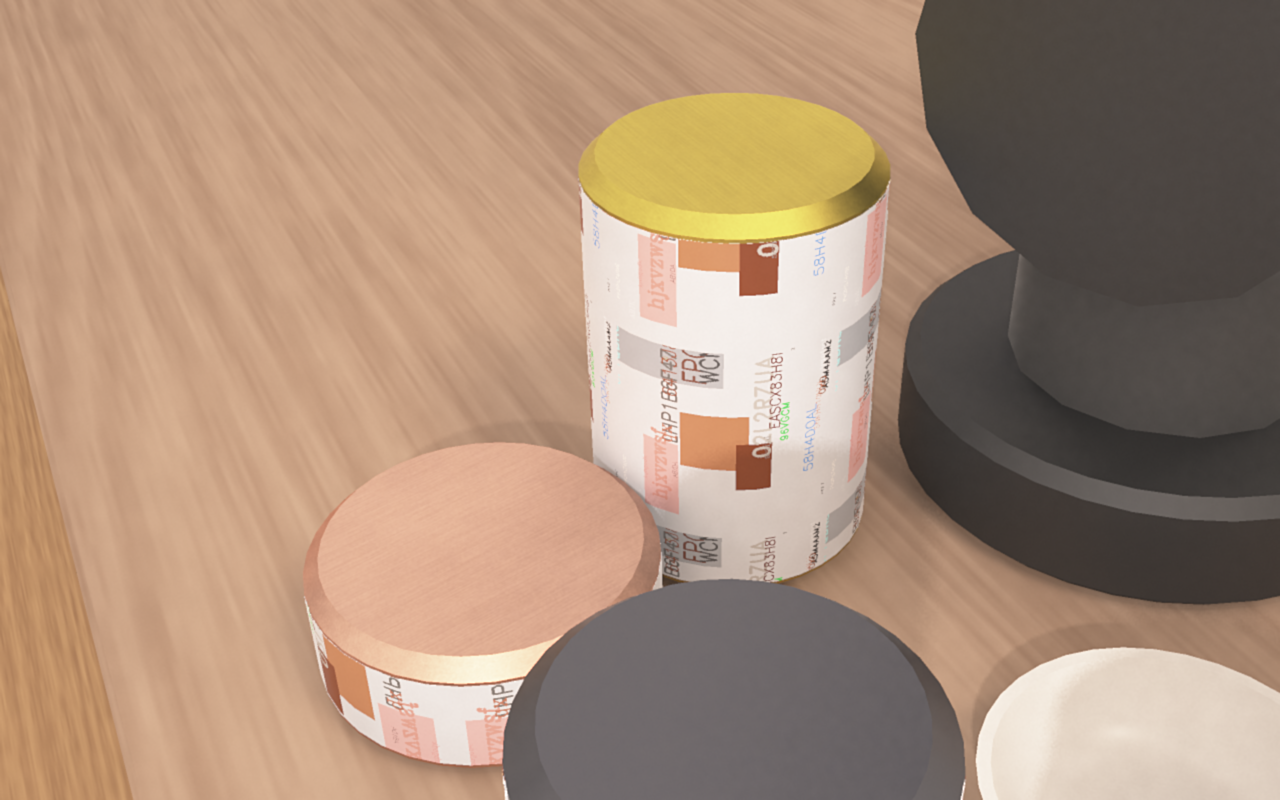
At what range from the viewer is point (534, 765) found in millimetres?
159

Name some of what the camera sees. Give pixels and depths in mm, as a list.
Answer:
- can (465, 588): 328 mm

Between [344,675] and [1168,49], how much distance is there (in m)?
0.224

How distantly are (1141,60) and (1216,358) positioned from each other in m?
0.086

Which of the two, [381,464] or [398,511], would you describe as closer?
[398,511]

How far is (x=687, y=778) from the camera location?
156 mm

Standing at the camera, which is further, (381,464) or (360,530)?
(381,464)

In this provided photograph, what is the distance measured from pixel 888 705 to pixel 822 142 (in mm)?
202

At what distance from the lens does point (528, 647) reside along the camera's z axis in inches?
12.27

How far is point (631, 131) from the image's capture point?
349 millimetres

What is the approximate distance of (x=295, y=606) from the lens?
1.230ft

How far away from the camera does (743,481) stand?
1.150 ft

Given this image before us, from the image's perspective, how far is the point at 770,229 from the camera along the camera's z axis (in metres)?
0.313

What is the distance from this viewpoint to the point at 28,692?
131.4 centimetres

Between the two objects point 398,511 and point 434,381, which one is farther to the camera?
point 434,381

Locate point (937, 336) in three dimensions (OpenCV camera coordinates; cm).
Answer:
(8.5, -1.8, 40.9)

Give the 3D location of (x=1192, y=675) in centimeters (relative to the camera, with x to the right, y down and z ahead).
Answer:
(12.4, 6.2, 32.3)

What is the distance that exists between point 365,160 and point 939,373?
0.293m
